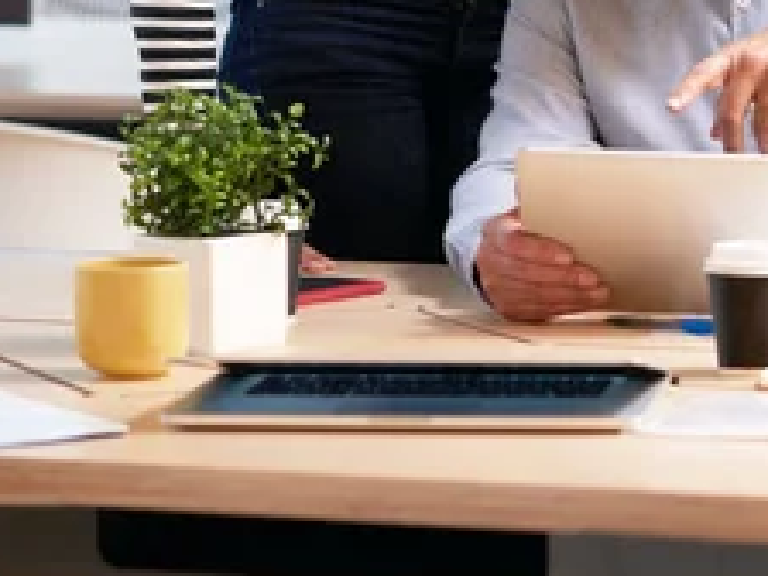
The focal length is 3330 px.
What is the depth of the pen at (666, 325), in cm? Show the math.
Edges: (605, 324), (713, 326)
Real size parallel to the image plane ≈ 8.9 cm
Size in pixels = √((713 − 605)² + (326 − 324)²) = 108 px
Depth = focal length × real size ÷ size in pixels = 3330 × 8.9 ÷ 108 = 274.4 cm
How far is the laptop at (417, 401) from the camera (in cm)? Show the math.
Edges: (188, 398), (651, 395)
Real size parallel to the image plane ≈ 33.1 cm
Size in pixels = √((651 − 188)² + (398 − 395)²) = 463 px
Depth = focal length × real size ÷ size in pixels = 3330 × 33.1 ÷ 463 = 238.1 cm
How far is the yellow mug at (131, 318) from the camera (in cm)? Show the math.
Edges: (131, 256), (131, 381)
Real size parallel to the image plane ≈ 9.6 cm
Size in pixels = 381 − 256 = 125 px
Depth = focal length × real size ÷ size in pixels = 3330 × 9.6 ÷ 125 = 255.7 cm
